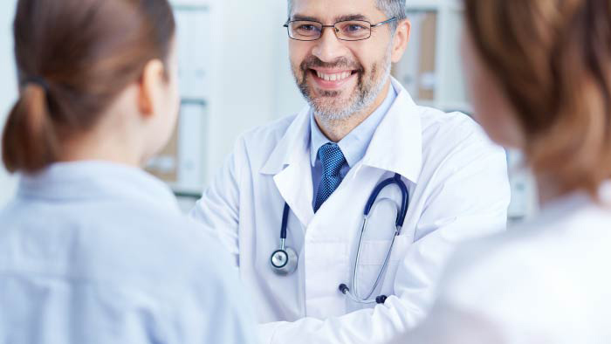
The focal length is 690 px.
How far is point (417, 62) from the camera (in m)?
2.986
